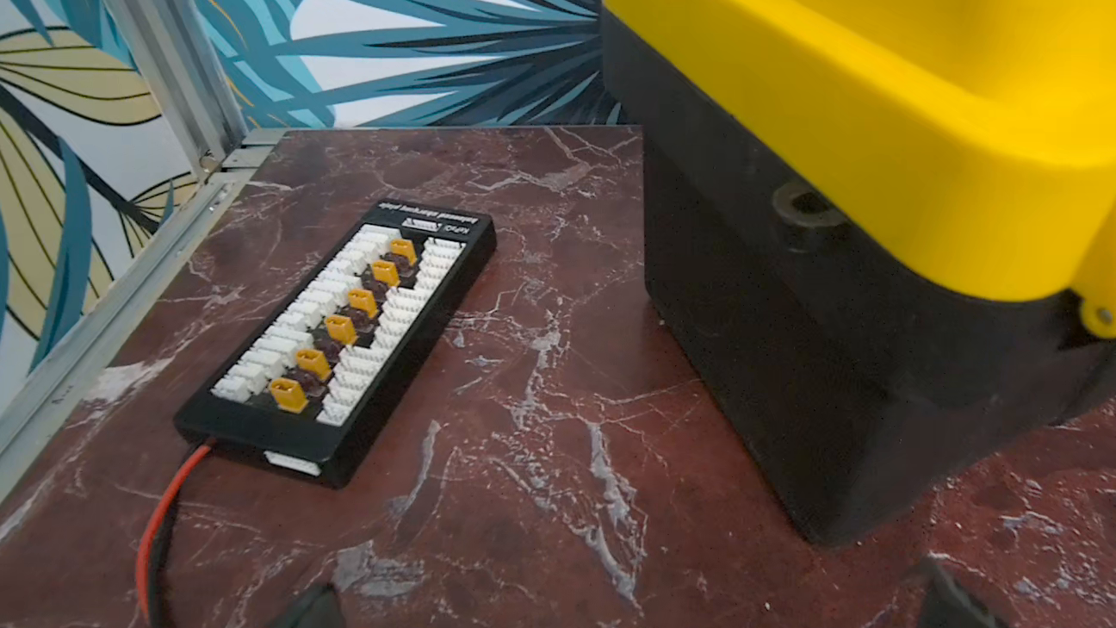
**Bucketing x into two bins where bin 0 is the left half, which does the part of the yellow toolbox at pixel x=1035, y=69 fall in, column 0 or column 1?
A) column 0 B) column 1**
B) column 1

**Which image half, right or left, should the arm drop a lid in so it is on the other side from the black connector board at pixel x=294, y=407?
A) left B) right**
B) right

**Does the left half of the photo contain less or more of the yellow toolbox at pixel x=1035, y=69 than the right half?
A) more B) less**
B) less

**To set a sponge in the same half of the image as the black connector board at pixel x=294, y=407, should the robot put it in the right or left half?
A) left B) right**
A) left

